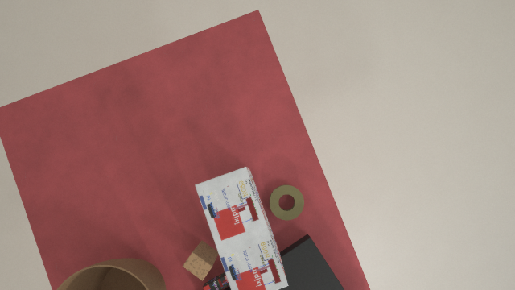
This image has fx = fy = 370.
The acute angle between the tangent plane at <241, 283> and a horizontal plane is 0 deg.
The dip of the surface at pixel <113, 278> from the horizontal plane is 0 deg.
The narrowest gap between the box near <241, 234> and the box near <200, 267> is 3.9 cm.
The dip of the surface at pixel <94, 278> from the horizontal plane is 78 deg.
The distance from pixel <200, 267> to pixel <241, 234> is 17.1 cm.
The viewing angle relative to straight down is 4 deg.
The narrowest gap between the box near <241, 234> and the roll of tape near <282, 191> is 1.2 cm.
